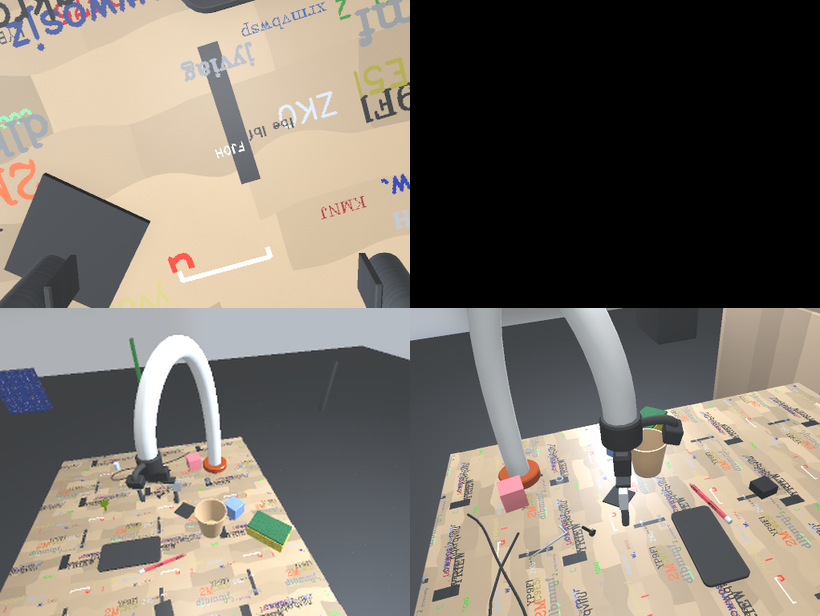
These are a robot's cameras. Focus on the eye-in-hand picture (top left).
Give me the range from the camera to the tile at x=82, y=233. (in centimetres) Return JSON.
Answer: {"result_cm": 20.9}
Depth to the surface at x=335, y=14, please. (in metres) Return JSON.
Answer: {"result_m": 0.179}
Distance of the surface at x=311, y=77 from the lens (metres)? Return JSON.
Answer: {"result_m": 0.186}
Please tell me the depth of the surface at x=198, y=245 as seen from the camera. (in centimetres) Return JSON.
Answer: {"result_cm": 20.9}
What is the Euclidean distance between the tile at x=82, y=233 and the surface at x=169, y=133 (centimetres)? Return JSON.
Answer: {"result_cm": 5.9}
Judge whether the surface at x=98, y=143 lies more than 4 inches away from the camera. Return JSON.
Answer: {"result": true}
